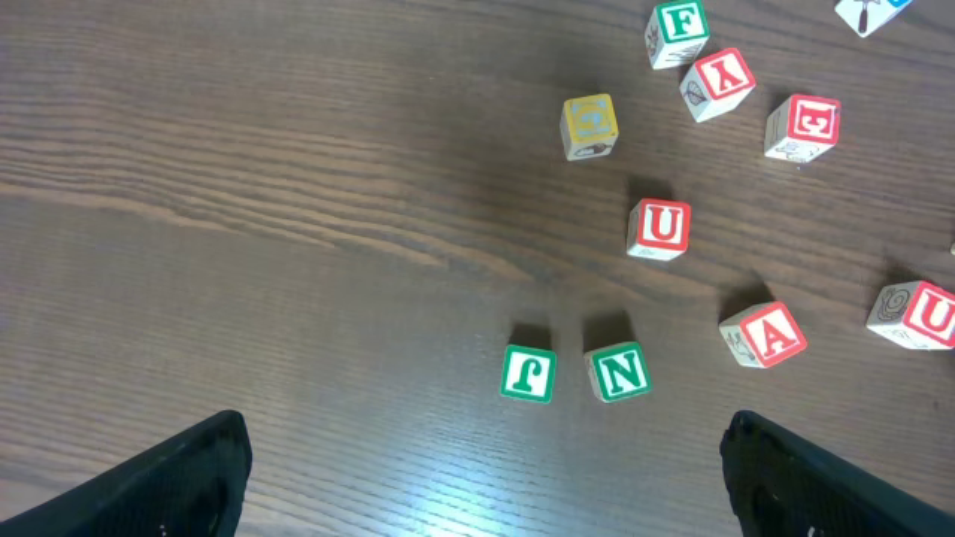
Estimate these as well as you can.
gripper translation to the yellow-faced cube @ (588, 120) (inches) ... 2.7 to the right, 0.8 up, 9.9 forward
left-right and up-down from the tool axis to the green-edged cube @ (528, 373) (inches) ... 1.1 to the right, 4.3 down
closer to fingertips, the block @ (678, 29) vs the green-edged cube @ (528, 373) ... green-edged cube
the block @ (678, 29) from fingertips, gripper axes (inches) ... 5.1 to the right, 3.0 up, 11.2 forward
